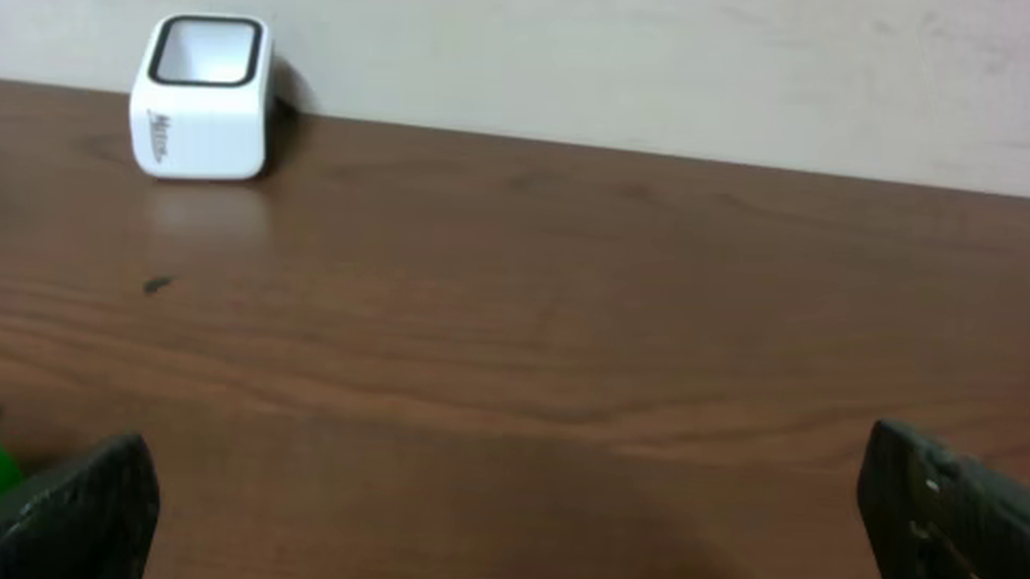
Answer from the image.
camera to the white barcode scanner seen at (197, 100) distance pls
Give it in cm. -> ~46.7 cm
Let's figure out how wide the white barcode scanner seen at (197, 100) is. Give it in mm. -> ~88 mm
